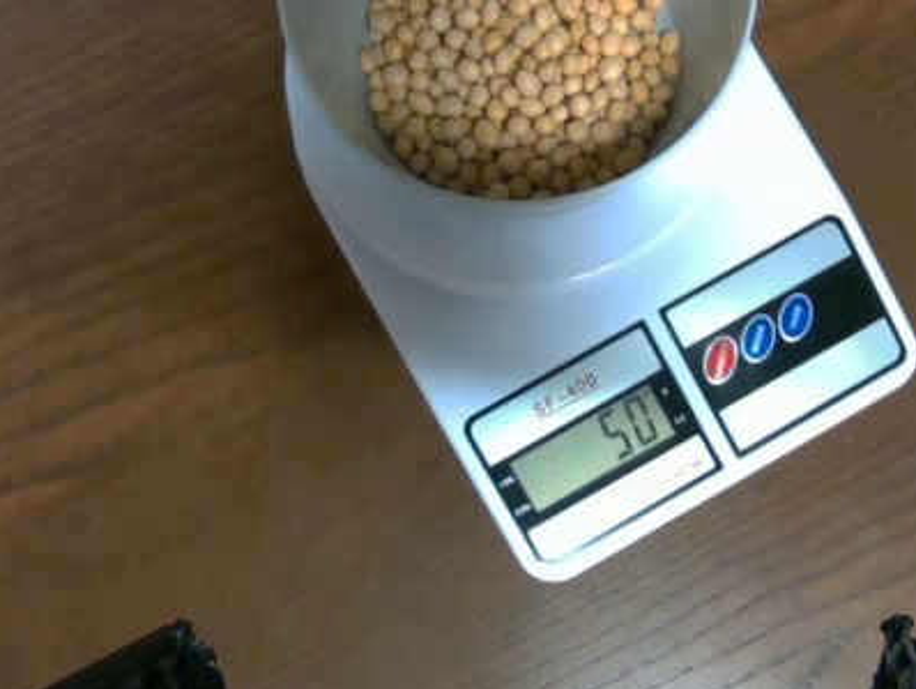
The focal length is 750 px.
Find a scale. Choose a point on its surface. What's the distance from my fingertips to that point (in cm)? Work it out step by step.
Where the fingertips would meet: pixel (544, 680), depth ≈ 9.5 cm
Scale: pixel (624, 383), depth ≈ 24.3 cm
Ahead = object depth − fingertip depth = 24.3 − 9.5 = 14.8 cm
Right of the fingertips ≈ 2.5 cm
Down from the fingertips ≈ -4.4 cm
Straight-line distance = √(ahead² + right² + down²) = √(14.8² + 2.5² + (-4.4)²) = 15.6 cm
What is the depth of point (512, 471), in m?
0.24
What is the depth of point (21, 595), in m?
0.26
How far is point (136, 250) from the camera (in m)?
0.26
